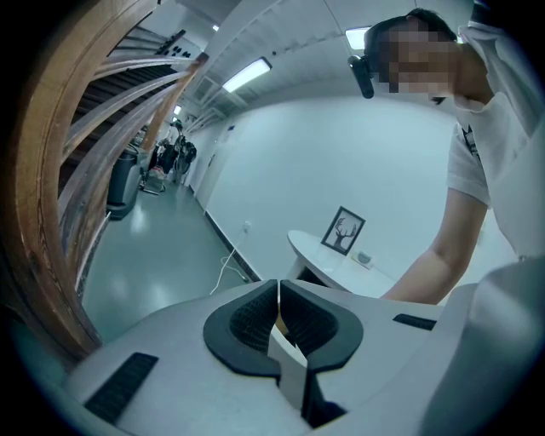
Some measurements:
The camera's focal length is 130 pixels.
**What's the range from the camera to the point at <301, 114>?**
1.262 meters

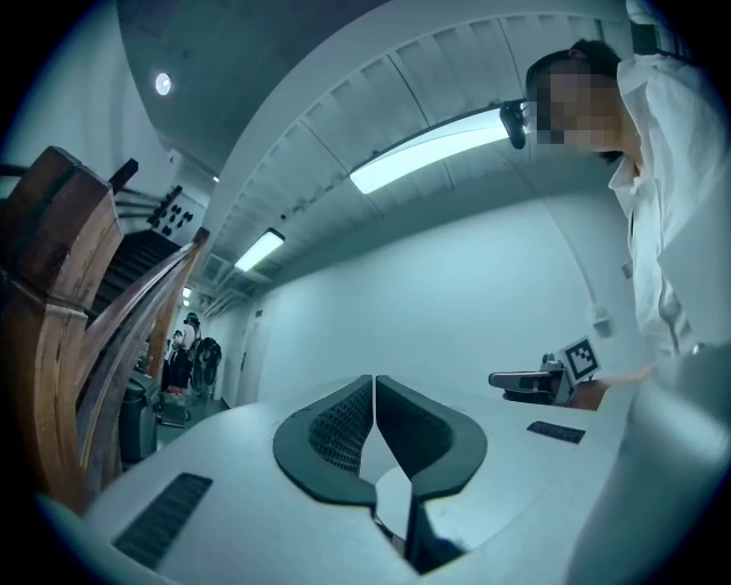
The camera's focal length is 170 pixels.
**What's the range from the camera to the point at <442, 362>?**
0.876 meters

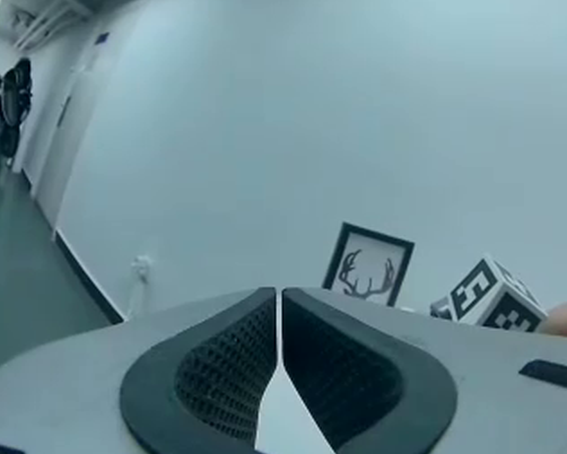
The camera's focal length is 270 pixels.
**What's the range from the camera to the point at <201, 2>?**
1.203 meters

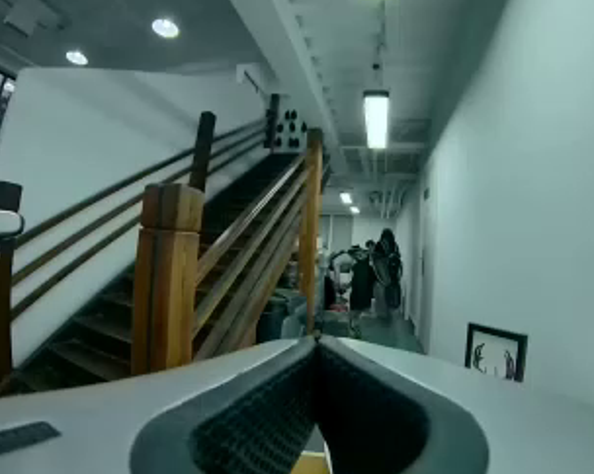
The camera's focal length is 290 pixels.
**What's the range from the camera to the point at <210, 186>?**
3.554 meters

